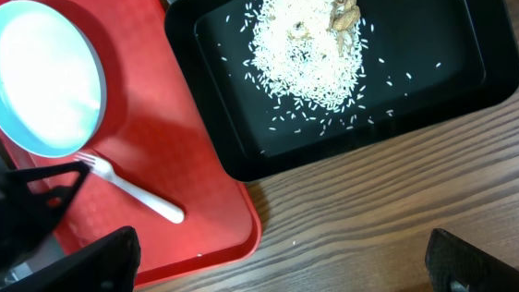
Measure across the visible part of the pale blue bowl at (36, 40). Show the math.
Physical span: about 18.0 cm
Opposite edges: (48, 6), (48, 156)
Span in the image = 156 - 6 = 150 px
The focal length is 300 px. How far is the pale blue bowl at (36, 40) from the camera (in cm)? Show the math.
Distance = focal length * physical span / span in the image = 300 * 18.0 / 150 = 36.0 cm
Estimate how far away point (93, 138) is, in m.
0.378
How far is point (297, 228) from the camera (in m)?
0.344
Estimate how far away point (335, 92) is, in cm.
29.8
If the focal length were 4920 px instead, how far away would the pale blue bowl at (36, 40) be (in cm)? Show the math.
Distance = focal length * physical span / span in the image = 4920 * 18.0 / 150 = 590.4 cm
